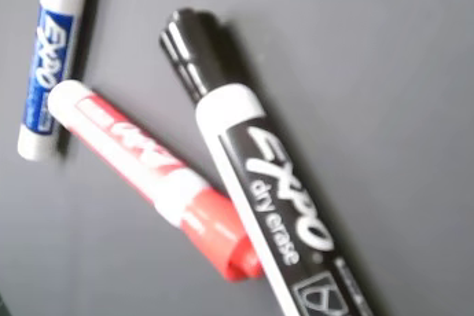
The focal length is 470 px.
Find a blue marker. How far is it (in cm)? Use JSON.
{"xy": [54, 51], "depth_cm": 20.4}
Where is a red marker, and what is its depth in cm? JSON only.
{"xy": [155, 177], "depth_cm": 14.7}
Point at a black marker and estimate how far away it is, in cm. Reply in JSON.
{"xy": [285, 230], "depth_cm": 10.5}
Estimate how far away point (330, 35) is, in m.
0.11
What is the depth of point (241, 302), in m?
0.15
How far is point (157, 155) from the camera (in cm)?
15.2
